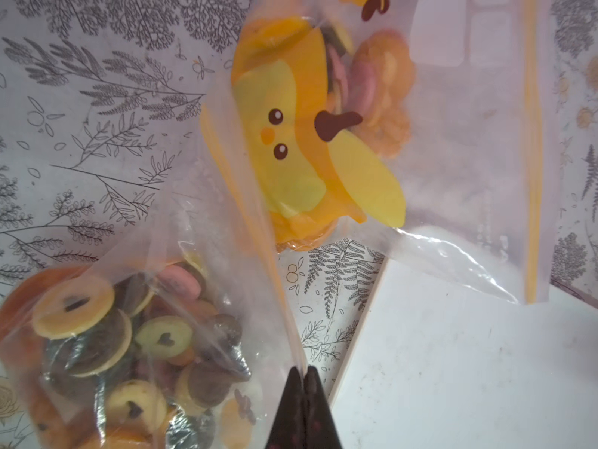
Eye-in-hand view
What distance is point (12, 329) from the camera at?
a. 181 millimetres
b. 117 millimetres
b. 117 millimetres
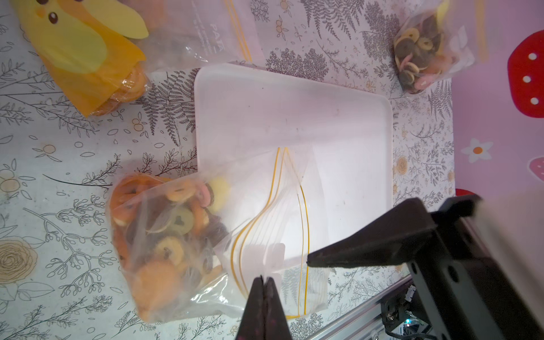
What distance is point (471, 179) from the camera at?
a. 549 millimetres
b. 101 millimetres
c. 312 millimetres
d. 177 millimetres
a. 549 millimetres
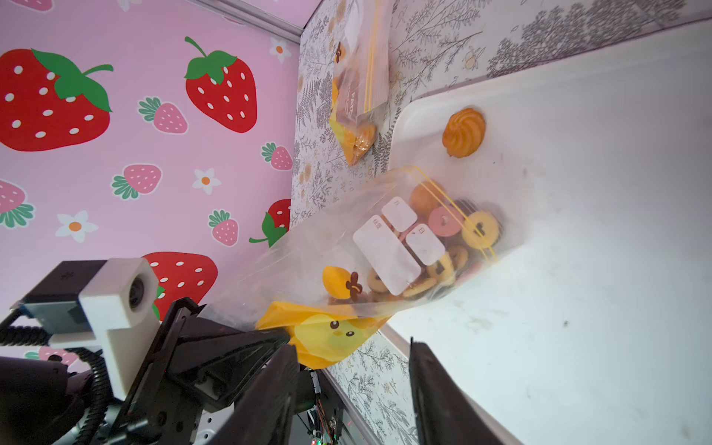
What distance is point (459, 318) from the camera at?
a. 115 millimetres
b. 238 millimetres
b. 238 millimetres
